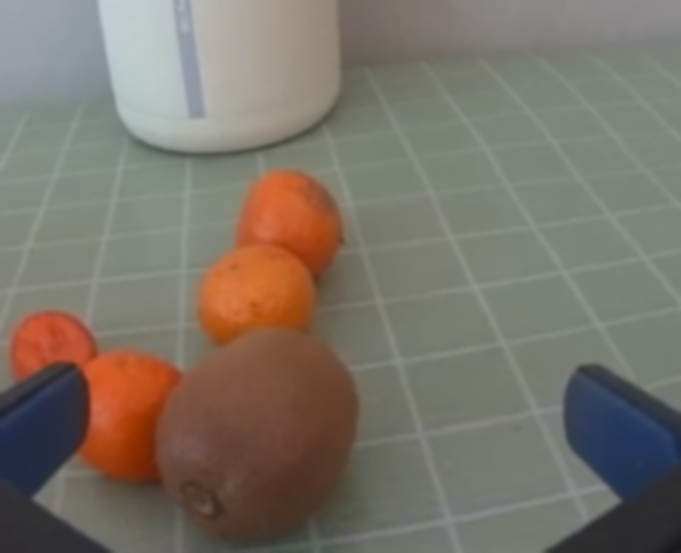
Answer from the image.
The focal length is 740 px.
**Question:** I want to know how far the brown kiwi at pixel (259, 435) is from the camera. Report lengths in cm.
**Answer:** 17.2

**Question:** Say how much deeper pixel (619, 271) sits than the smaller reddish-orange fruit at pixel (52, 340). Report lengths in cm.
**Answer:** 4.6

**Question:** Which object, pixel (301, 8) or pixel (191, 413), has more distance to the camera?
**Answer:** pixel (301, 8)

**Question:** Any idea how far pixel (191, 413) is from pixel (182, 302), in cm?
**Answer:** 11.0

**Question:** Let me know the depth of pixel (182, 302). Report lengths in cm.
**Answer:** 28.0

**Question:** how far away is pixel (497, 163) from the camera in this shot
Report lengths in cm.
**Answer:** 35.3

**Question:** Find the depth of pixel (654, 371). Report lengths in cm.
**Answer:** 23.4

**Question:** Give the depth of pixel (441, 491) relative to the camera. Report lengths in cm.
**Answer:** 20.4

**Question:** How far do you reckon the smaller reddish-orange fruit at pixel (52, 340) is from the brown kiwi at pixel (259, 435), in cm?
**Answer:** 9.9

